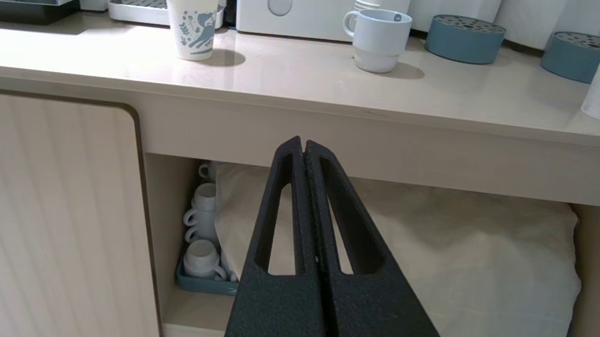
I'm trying to tell which is farther from the camera, the spot at pixel (179, 30) or the spot at pixel (437, 283).
A) the spot at pixel (437, 283) B) the spot at pixel (179, 30)
A)
I'm trying to tell which is farther from the camera, the spot at pixel (386, 143) or the spot at pixel (572, 223).
A) the spot at pixel (386, 143) B) the spot at pixel (572, 223)
B)
Tell me how far into the scene the spot at pixel (563, 282) sits, measured from the camera.
A) 1677 millimetres B) 384 millimetres C) 184 millimetres D) 803 millimetres
D)
